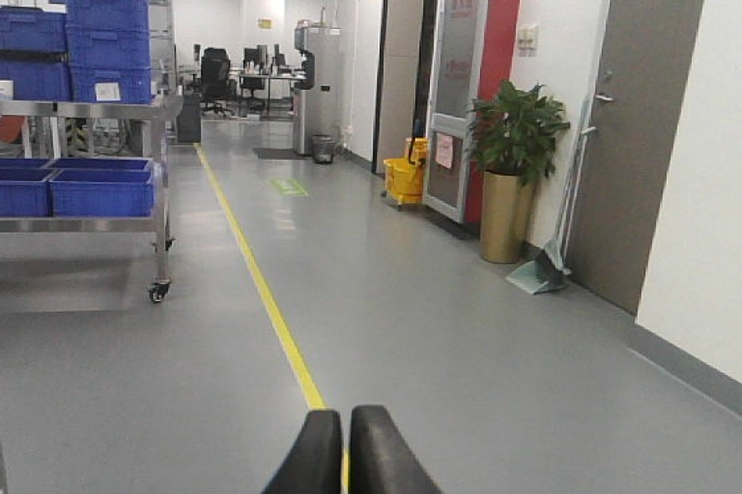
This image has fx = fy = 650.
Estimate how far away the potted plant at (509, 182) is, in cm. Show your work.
Actual size ≈ 95.6 cm
Edges: (496, 262), (525, 91)
Apparent size = √((525 − 496)² + (262 − 91)²) = 173 px
Depth = focal length × actual size ÷ apparent size = 650 × 95.6 ÷ 173 = 359.2 cm
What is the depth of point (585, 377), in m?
2.486
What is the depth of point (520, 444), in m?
2.012
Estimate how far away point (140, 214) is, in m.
2.871
